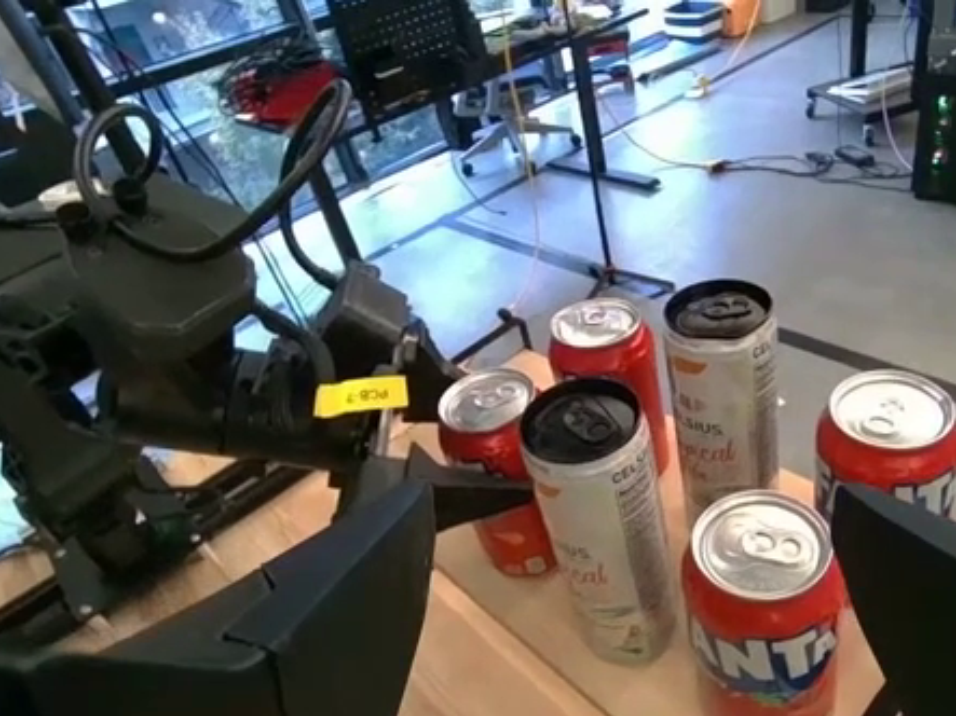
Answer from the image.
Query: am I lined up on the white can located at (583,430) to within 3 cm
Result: no
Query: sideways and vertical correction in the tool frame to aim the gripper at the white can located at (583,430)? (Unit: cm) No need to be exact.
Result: 1 cm left; 7 cm down
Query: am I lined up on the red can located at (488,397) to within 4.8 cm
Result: no
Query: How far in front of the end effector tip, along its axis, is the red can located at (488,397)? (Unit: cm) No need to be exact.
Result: about 26 cm
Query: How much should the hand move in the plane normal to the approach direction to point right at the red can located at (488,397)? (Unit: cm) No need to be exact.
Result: 6 cm left; 9 cm down
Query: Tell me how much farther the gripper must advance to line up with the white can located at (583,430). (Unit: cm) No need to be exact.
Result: about 18 cm
